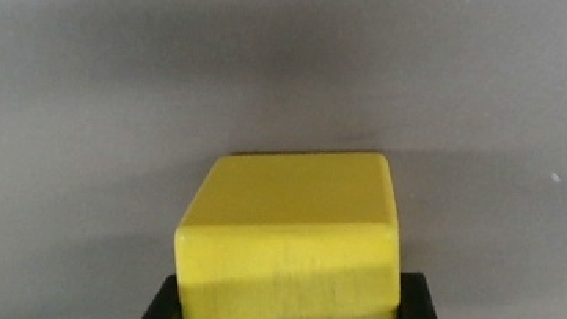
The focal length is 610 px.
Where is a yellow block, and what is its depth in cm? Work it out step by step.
Position in the image: (288, 236)
Endpoints: (180, 287), (398, 285)
Size in the image = √((398 − 180)² + (287 − 285)²) = 218 px
True size ≈ 4.8 cm
Depth = focal length × true size ÷ size in the image = 610 × 4.8 ÷ 218 = 13.4 cm
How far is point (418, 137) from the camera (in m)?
0.17
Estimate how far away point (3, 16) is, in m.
0.17
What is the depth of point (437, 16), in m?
0.17
